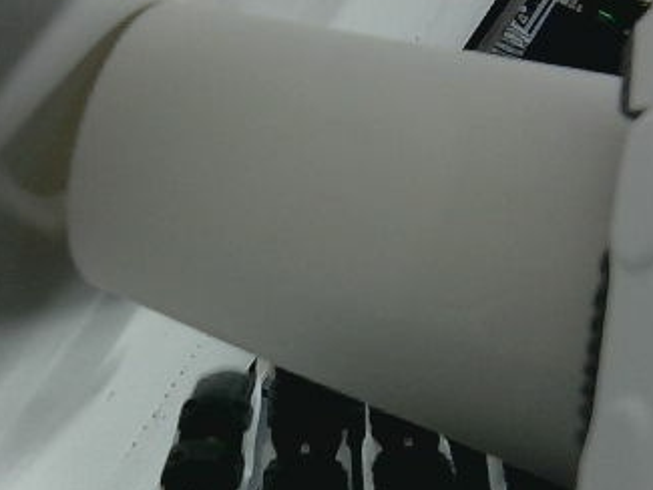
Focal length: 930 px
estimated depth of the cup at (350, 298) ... 13.5 centimeters
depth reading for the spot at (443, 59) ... 14.2 centimeters
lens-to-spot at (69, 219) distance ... 15.8 centimeters
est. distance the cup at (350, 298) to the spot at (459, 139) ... 2.7 centimeters
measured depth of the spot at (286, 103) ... 14.1 centimeters
